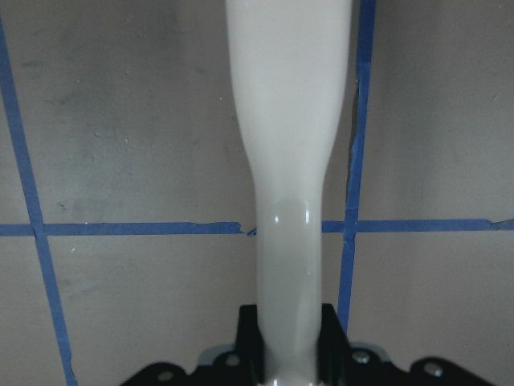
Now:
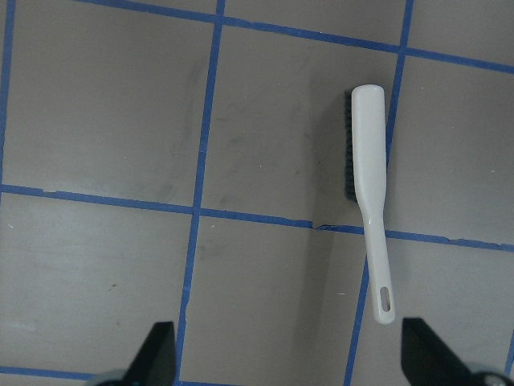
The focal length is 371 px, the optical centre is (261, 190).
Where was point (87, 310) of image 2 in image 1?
out of view
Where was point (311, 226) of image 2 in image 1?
[239, 230]
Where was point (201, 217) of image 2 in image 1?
[49, 238]
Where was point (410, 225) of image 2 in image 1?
[416, 207]
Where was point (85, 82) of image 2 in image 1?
out of view
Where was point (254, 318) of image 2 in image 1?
hidden
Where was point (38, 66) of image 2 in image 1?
out of view
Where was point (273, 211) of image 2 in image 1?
[168, 215]
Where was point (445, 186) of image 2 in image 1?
[481, 131]
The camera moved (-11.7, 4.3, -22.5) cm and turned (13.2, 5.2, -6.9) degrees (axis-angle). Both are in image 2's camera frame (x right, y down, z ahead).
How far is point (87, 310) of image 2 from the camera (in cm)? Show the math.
In image 1: out of view, so can't triangulate
Depth ≈ 48.3 cm
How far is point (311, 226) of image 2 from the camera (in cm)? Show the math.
In image 1: (239, 230)
Lens distortion: small
With the camera's turn undone = (239, 230) rotated by (-13.2, -5.2, 6.9) degrees = (192, 316)
Shift in x = 192 - 311 = -119 px
Pixels from centre = 192 - 261 = -69 px
Depth = (focal length × move right - pixels from centre × move ahead) / shift = (371 × (-11.7) - (-69) × (-22.5)) / (-119) = (-4340.7 - 1552.5) / (-119) = -5893.2 / (-119) = 49.5 cm
